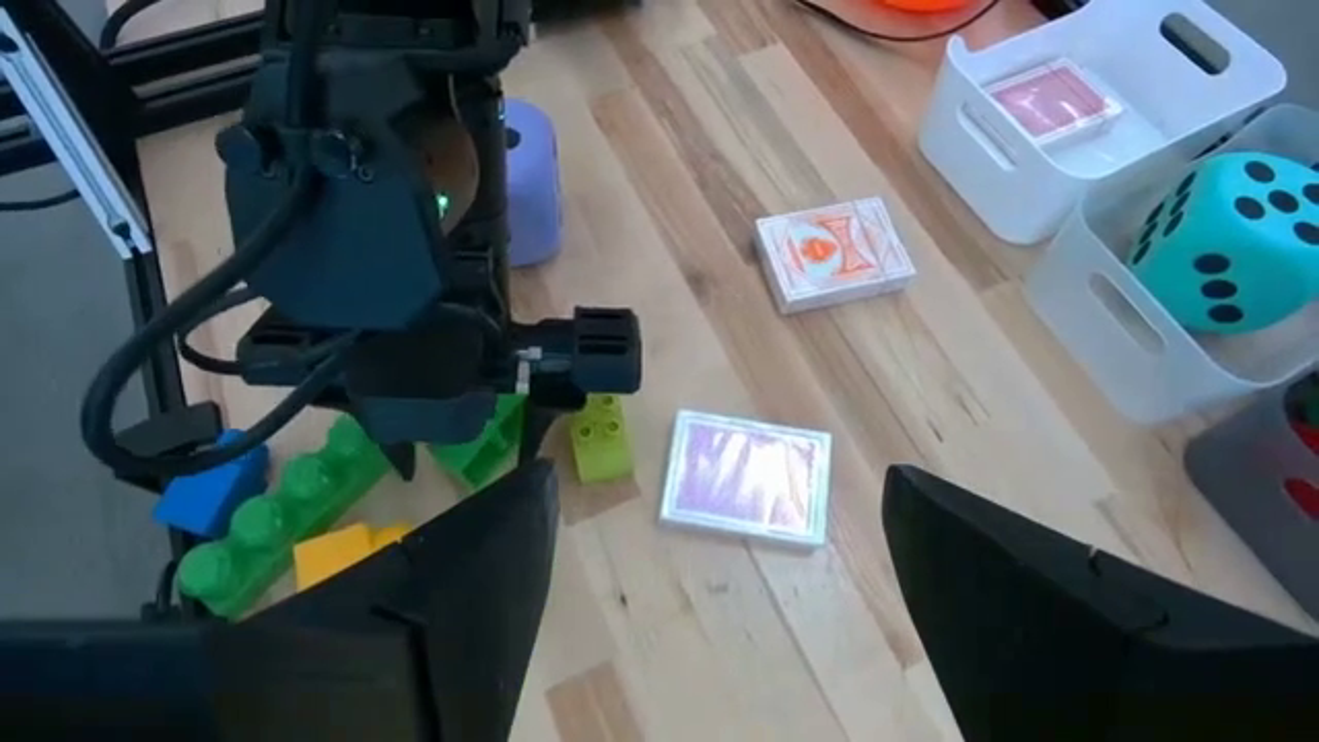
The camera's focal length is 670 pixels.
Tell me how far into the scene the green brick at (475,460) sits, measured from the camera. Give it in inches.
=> about 15.0 in
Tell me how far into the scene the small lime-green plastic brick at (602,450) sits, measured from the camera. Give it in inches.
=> about 15.3 in
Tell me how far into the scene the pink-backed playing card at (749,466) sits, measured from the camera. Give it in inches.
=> about 15.1 in
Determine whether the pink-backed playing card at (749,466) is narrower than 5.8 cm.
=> nope
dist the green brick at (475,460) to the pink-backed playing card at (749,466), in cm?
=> about 15.6 cm
